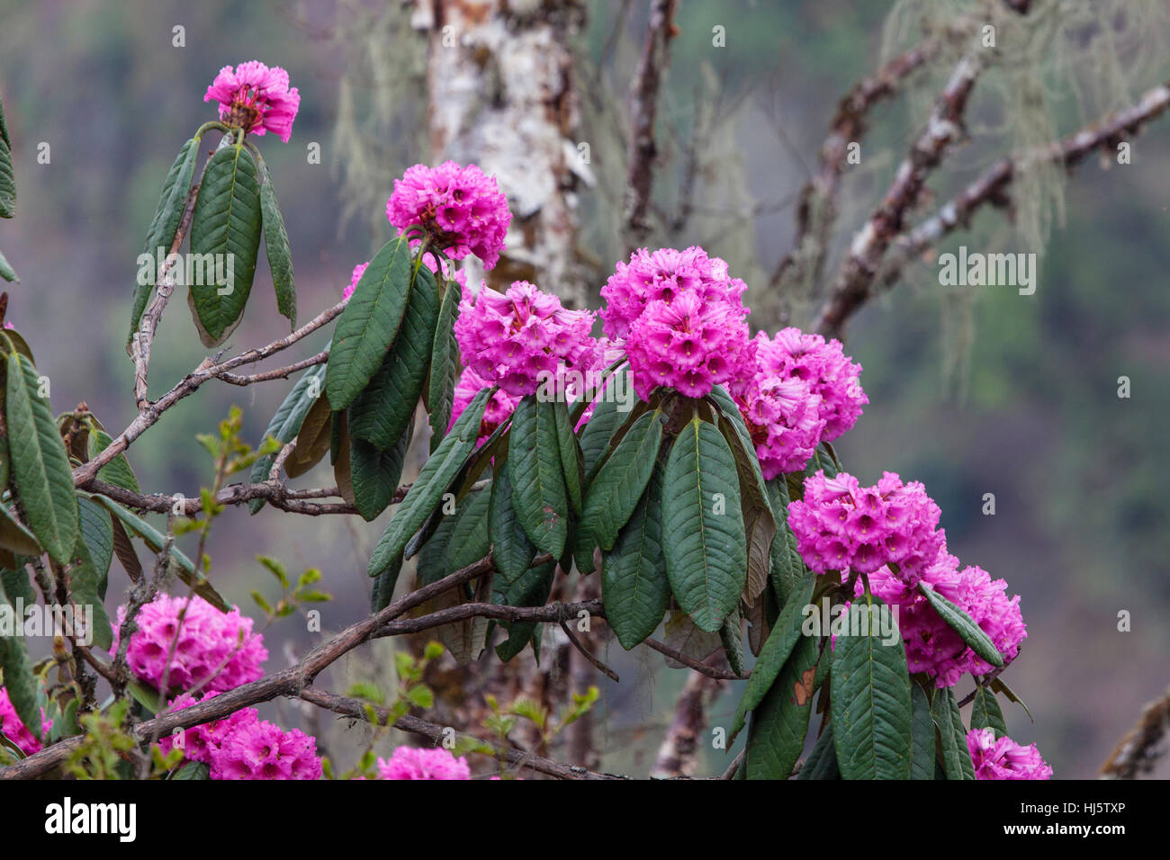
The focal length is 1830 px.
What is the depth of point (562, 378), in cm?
116.7
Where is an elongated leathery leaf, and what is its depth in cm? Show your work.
Position in the image: (702, 526)
Opposite edges: (697, 419), (709, 632)
Size in pixels = √((709 - 697)² + (632 - 419)²) = 213 px
Actual size ≈ 12.8 cm
Depth = focal length × actual size / size in pixels = 1830 × 12.8 / 213 = 110.0 cm
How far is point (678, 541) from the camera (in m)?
1.097
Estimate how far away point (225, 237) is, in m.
1.210
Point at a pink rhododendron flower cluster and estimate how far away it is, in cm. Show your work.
Position in the image: (246, 747)
Opposite edges: (162, 739), (320, 764)
Size in pixels = √((320 - 162)² + (764 - 739)²) = 160 px
Actual size ≈ 10.4 cm
Depth = focal length × actual size / size in pixels = 1830 × 10.4 / 160 = 119.0 cm
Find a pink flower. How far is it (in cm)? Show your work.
Position in the image: (866, 525)
Opposite edges: (788, 516), (944, 535)
Size in pixels = √((944 - 788)² + (535 - 516)²) = 157 px
Actual size ≈ 9.2 cm
Depth = focal length × actual size / size in pixels = 1830 × 9.2 / 157 = 107.2 cm
